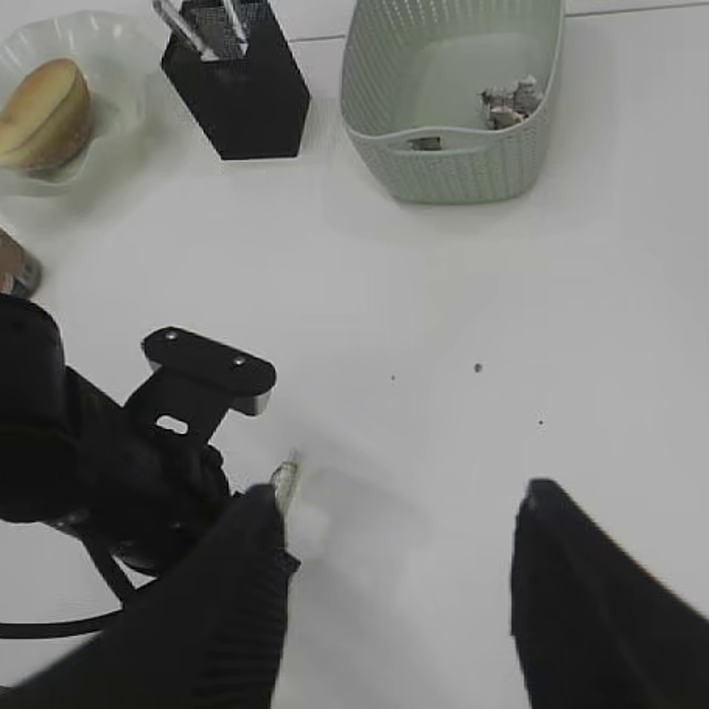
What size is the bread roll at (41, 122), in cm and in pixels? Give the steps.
Physical size ~ 9.2 cm
Edge pixels: (41, 67), (41, 170)
Apparent size = 170 - 67 = 103 px
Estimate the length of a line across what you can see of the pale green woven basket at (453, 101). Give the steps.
Physical size ~ 15.3 cm
Edge pixels: (341, 102), (552, 102)
Apparent size = 552 - 341 = 211 px
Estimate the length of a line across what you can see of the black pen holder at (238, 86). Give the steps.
Physical size ~ 9.6 cm
Edge pixels: (185, 103), (291, 56)
Apparent size = sqrt((291 - 185)**2 + (103 - 56)**2) = 116 px
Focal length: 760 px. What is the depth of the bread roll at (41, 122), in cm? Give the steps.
Distance = focal length * physical size / apparent size = 760 * 9.2 / 103 = 67.9 cm
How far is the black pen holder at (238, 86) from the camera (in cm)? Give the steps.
Distance = focal length * physical size / apparent size = 760 * 9.6 / 116 = 62.9 cm
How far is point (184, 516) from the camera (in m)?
0.361
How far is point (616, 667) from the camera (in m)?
0.071
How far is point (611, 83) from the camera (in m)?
0.613
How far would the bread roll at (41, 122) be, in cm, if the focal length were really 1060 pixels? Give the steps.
Distance = focal length * physical size / apparent size = 1060 * 9.2 / 103 = 94.7 cm
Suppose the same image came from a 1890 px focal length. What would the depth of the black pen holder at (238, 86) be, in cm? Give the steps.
Distance = focal length * physical size / apparent size = 1890 * 9.6 / 116 = 156.4 cm
